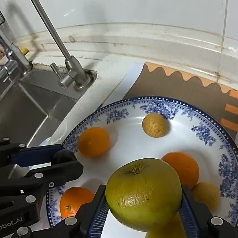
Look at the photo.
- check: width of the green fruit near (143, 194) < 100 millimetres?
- Yep.
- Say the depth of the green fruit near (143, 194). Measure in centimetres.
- The green fruit near (143, 194) sits about 9.3 centimetres away.
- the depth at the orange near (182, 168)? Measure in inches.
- Roughly 5.5 inches.
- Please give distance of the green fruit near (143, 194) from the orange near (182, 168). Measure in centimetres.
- approx 5.6 centimetres
